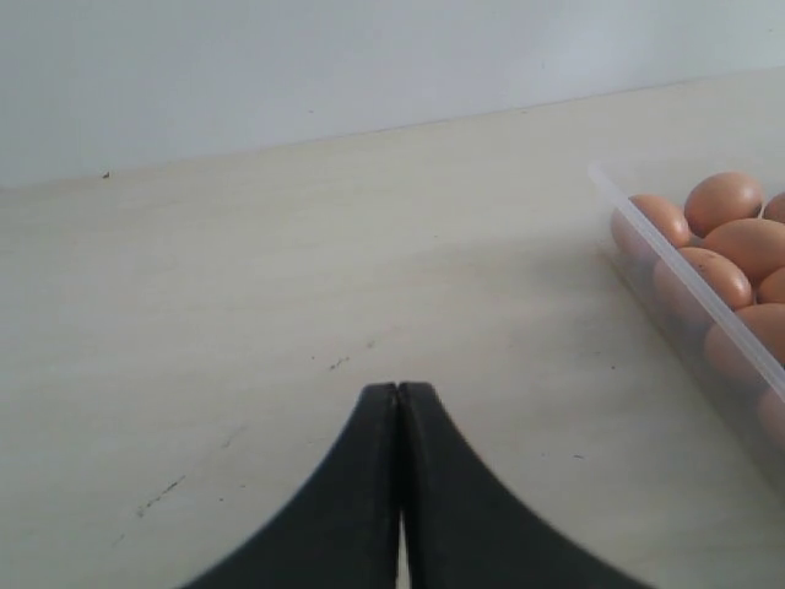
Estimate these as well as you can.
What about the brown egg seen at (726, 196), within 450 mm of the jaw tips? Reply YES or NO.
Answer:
YES
